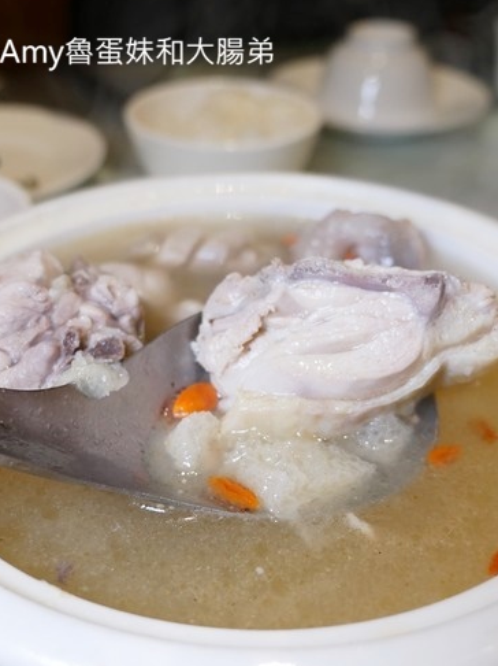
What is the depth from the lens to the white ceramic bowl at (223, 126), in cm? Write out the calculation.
Edge pixels: (125, 128), (322, 121)
Real span across the view ≈ 11.9 cm
Span in the image = √((322 - 125)² + (128 - 121)²) = 197 px
Focal length ≈ 760 px
Distance from the camera = focal length × real span / span in the image = 760 × 11.9 / 197 = 45.9 cm
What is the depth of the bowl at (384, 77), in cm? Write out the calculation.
Edge pixels: (318, 95), (434, 96)
Real span across the view ≈ 8.9 cm
Span in the image = √((434 - 318)² + (96 - 95)²) = 116 px
Distance from the camera = focal length × real span / span in the image = 760 × 8.9 / 116 = 58.3 cm
